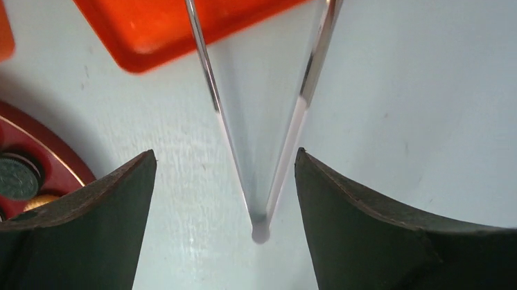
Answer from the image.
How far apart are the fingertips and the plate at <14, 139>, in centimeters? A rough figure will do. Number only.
20

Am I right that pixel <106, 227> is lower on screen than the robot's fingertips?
yes

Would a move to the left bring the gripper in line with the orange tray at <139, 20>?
yes

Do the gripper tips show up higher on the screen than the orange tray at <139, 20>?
no

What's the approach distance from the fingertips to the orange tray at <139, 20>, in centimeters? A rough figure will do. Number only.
11

